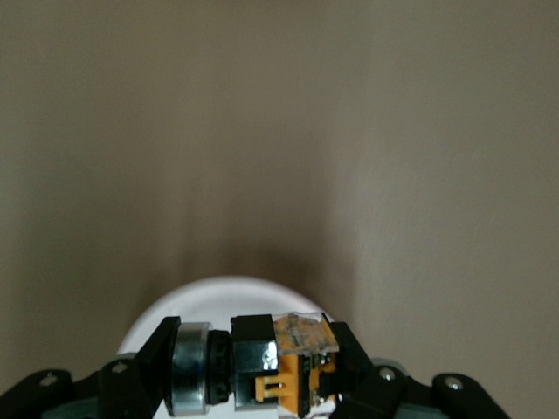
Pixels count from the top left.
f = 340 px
**Question:** Distance of point x=521, y=292 from camera < 40 centimetres? (Y/N)
**Answer:** Y

**Question:** Does point x=367, y=184 appear deeper in the image than the orange switch at x=282, y=362? (Y/N)
**Answer:** Y

**Question:** How long would a straight line from point x=521, y=292 to the orange switch at x=282, y=362 be? Reply in plain English.
**Answer:** Close to 20 centimetres.

**Question:** Looking at this photo, what's the depth of point x=60, y=217? Reply in plain English.
**Answer:** About 27 centimetres from the camera.

